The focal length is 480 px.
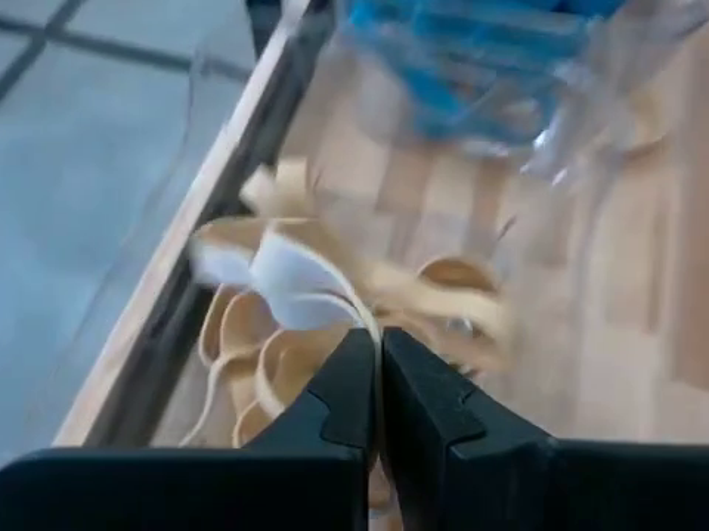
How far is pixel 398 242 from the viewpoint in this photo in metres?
0.270

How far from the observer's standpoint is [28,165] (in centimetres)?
138.5

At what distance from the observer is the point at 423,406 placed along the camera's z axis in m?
0.070

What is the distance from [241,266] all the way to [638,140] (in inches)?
9.98

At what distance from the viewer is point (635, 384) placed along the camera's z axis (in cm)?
23.7

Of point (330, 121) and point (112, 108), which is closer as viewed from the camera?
point (330, 121)

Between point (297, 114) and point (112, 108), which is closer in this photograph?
point (297, 114)

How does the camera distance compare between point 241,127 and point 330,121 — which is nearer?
point 241,127

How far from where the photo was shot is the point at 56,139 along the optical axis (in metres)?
1.424

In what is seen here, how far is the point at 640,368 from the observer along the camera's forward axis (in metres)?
0.240

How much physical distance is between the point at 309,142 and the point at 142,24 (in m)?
1.698

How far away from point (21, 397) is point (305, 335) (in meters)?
1.227

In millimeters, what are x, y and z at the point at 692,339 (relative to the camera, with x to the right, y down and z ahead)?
(170, 38, 246)

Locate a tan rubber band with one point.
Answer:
(287, 288)

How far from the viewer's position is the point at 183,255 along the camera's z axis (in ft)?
0.813

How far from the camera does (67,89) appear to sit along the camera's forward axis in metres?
1.515

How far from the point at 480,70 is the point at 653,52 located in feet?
0.443

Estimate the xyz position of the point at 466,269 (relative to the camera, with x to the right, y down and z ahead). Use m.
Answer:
(0.052, 0.002, 0.227)
